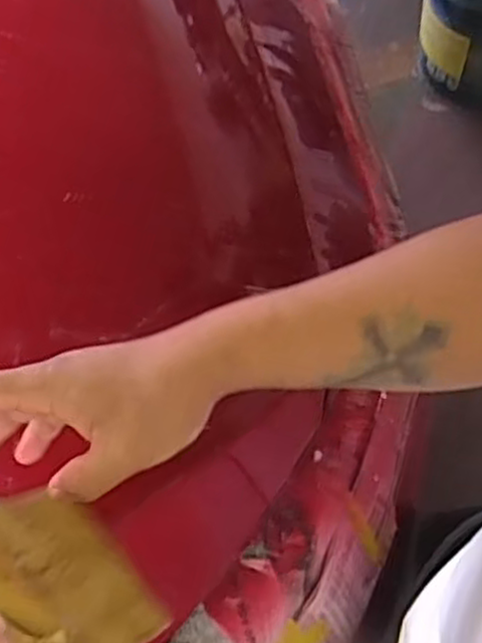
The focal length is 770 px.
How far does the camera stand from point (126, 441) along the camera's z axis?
1.344 ft

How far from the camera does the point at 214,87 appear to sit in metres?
1.118

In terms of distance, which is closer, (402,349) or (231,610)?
(402,349)

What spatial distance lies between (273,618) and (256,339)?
282 millimetres

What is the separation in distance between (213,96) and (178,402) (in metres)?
0.799

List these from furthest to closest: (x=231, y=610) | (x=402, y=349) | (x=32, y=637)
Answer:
(x=231, y=610) > (x=402, y=349) > (x=32, y=637)

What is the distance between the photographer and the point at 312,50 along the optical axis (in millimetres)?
927

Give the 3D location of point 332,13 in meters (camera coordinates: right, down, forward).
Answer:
(0.122, -0.403, 1.014)

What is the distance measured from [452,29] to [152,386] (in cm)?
145.8

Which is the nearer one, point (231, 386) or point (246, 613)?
point (231, 386)

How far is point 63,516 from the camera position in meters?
0.469

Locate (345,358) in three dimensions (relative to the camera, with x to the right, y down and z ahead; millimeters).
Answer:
(60, 21, 435)

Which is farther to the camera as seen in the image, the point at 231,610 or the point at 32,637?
the point at 231,610

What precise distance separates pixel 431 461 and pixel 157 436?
1158 mm

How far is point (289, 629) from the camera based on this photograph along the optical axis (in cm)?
60.3

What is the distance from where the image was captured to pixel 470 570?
475 mm

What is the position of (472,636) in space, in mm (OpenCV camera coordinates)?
(132, 179, 424)

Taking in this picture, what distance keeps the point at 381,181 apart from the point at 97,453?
24.17 inches

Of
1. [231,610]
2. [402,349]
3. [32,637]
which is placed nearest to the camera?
[32,637]

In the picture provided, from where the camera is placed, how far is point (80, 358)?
42.2 centimetres

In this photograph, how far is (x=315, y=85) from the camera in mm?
884

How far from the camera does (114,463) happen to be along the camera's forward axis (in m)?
0.409

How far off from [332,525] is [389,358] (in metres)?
0.271
